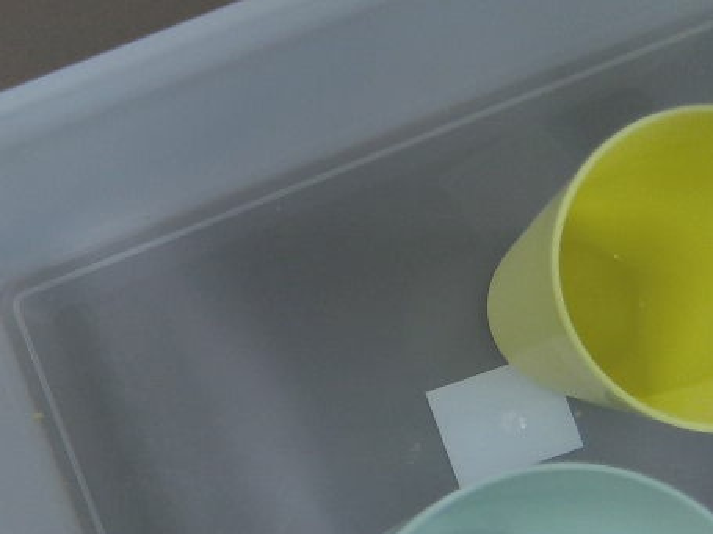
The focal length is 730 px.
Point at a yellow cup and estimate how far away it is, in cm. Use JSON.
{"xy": [621, 295], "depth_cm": 25.2}
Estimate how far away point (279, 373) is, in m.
0.253
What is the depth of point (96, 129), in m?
0.180
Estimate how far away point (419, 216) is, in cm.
25.6
